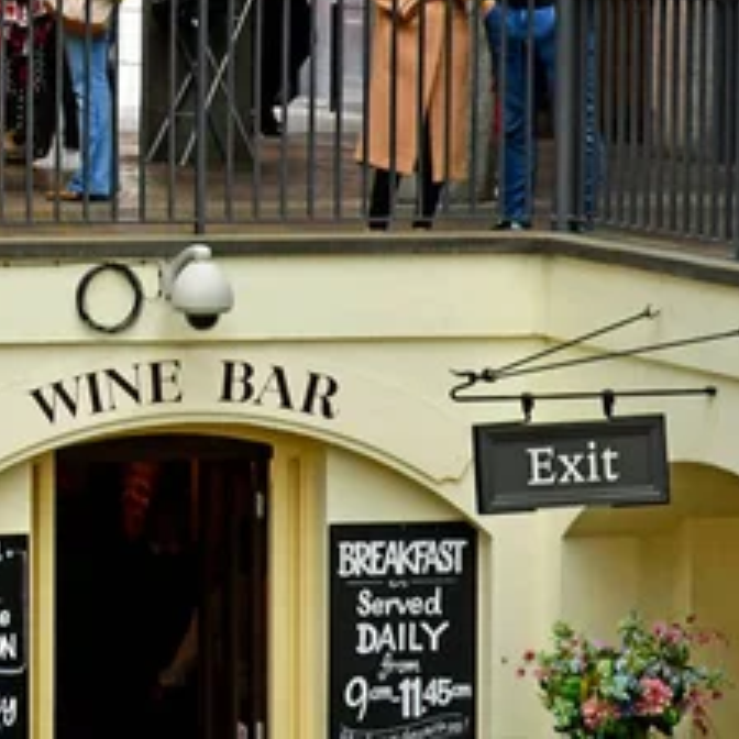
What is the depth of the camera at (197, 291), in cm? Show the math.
Edge pixels: (172, 257), (224, 316)
Actual size ≈ 28.1 cm
Size in pixels = √((224 − 172)² + (316 − 257)²) = 79 px
Focal length ≈ 4360 px
Depth = focal length × actual size ÷ size in pixels = 4360 × 28.1 ÷ 79 = 1550.8 cm
